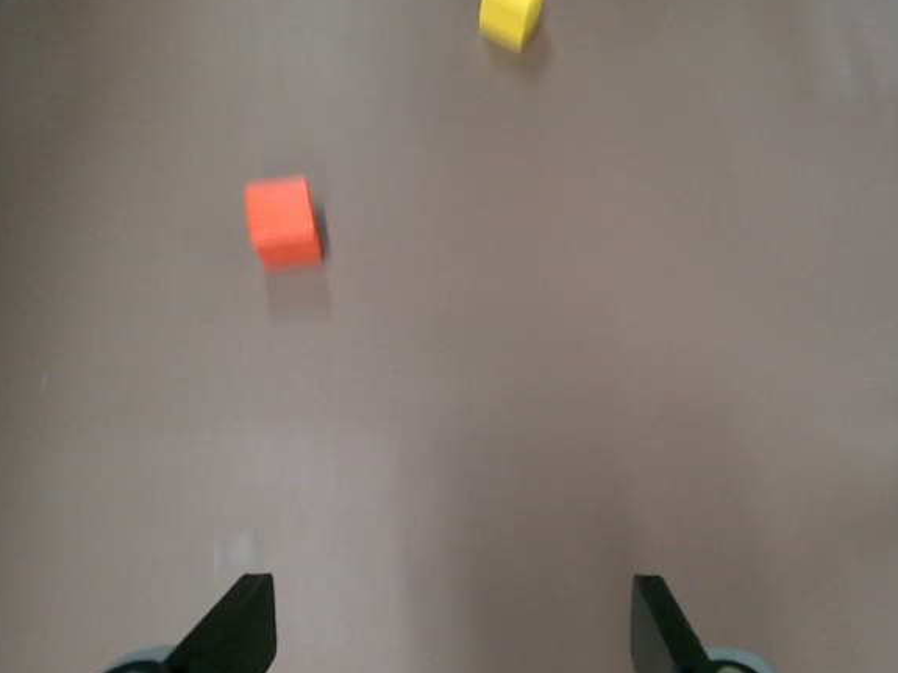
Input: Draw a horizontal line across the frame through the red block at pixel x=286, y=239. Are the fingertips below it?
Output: yes
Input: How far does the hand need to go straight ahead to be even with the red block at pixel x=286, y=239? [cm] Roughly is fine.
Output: 33
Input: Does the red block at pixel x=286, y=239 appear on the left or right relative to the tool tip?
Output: left
